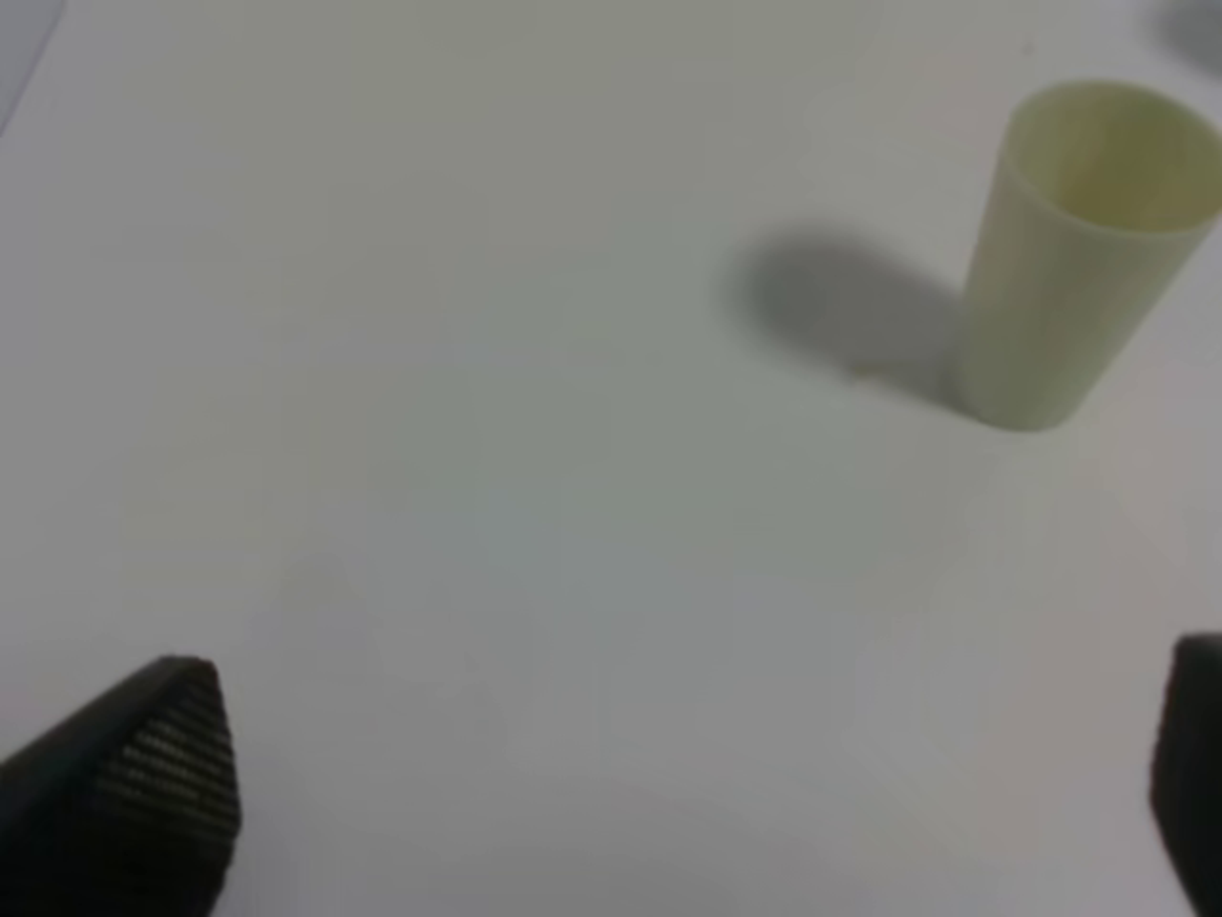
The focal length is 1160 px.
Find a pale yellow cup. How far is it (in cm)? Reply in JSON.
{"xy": [1104, 199], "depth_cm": 37.1}
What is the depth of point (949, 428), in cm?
40.8
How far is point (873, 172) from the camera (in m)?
0.498
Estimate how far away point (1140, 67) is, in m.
0.546
